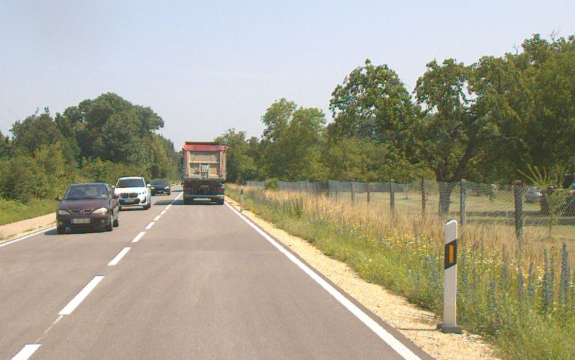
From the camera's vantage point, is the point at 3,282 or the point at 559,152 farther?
the point at 559,152

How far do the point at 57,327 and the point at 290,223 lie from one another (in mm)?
21134

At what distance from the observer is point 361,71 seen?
46.4m

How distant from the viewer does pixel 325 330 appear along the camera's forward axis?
9.39 metres

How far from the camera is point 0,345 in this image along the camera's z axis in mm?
8372

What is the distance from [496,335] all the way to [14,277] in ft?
27.8

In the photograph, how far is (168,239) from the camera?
23.1 m

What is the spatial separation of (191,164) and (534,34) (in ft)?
72.1

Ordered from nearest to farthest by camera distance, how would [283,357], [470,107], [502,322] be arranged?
[283,357] < [502,322] < [470,107]

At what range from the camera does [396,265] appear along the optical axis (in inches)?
608

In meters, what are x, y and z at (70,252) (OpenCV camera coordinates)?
(-4.65, 1.48, 19.45)

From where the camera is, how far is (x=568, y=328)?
937 centimetres

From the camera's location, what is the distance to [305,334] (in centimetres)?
923

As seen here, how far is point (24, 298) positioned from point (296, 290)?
3.70 m

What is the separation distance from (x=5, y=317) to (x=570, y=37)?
41.6 meters

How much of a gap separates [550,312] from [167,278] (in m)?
6.23

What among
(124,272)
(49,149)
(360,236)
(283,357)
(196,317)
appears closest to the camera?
(283,357)

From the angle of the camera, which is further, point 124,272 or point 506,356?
point 124,272

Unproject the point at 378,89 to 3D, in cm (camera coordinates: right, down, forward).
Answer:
(430, -414, 4432)

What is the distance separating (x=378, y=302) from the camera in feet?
39.5

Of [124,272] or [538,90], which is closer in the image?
[124,272]

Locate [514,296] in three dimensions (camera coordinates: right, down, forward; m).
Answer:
(2.51, 1.23, 10.43)

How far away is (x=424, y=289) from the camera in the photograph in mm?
12519
